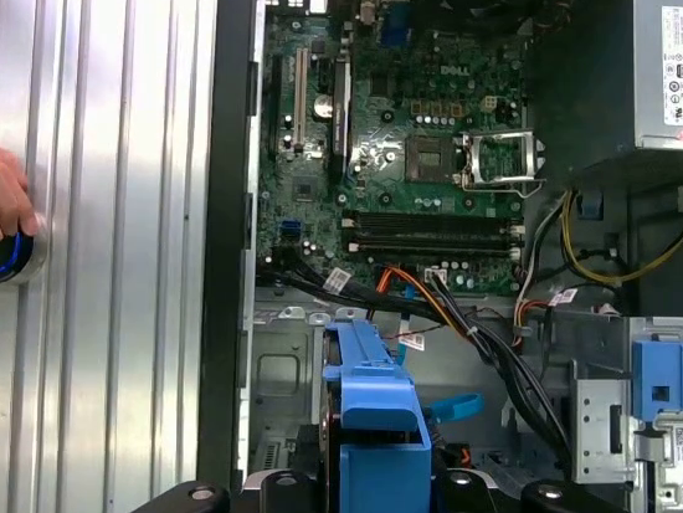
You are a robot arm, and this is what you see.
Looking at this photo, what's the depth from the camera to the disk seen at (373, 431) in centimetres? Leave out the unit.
12.0
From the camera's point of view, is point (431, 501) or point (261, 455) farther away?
point (261, 455)
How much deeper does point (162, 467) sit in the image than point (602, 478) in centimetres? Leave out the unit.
13.4
